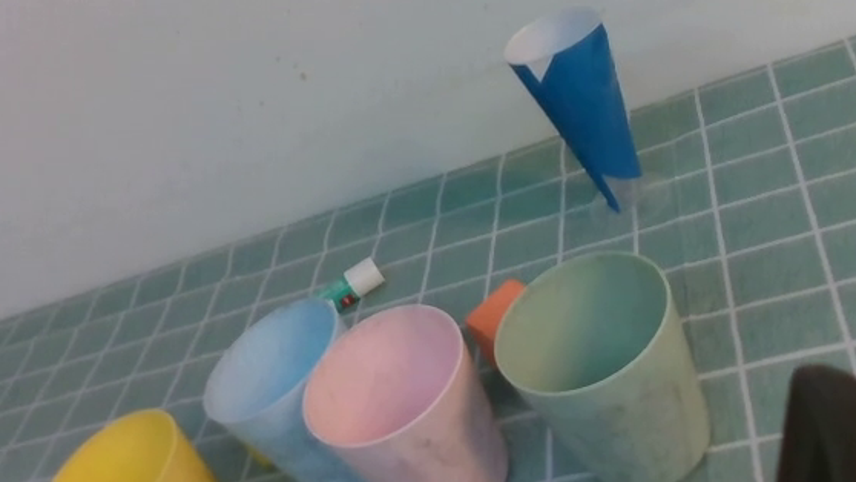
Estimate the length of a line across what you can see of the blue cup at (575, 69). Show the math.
True size ≈ 9.5 cm
Opposite edges: (538, 18), (636, 154)
Size in pixels = √((636 - 538)² + (154 - 18)²) = 168 px
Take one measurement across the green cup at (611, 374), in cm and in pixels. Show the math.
True size ≈ 6.8 cm
Opposite edges: (528, 403), (688, 349)
Size in pixels = √((688 - 528)² + (403 - 349)²) = 169 px
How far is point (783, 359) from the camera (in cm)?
41.5
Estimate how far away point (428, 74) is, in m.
0.621
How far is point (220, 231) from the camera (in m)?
0.732
